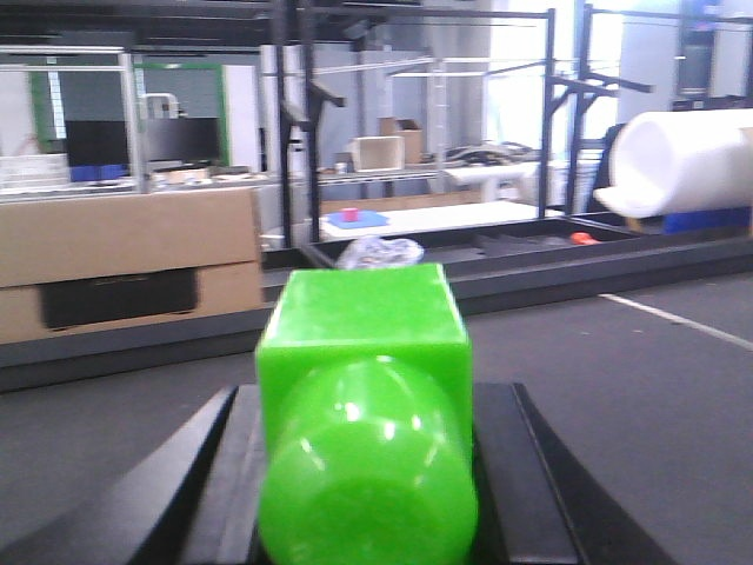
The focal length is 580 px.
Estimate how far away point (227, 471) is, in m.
0.10
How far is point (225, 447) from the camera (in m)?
0.10
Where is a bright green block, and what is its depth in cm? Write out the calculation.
Pixel: (365, 341)
Edge pixels: (262, 416), (471, 413)
Apparent span = √((471 − 262)² + (416 − 413)²) = 209 px
True span ≈ 3.3 cm
Distance from the camera = focal length × true span ÷ apparent span = 580 × 3.3 ÷ 209 = 9.2 cm
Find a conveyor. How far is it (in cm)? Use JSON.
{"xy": [659, 377], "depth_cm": 87.4}
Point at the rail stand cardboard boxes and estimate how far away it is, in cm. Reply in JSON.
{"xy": [130, 265], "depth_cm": 92.3}
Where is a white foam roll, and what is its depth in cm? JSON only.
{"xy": [682, 159], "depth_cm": 137.8}
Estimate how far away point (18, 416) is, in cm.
83.4
